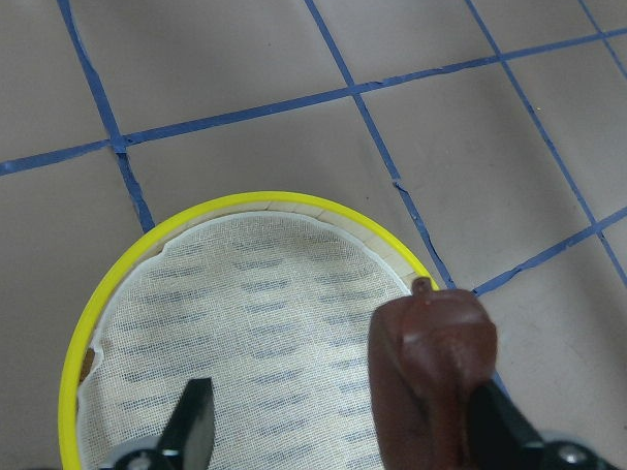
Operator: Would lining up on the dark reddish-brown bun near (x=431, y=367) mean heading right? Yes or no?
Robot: Yes
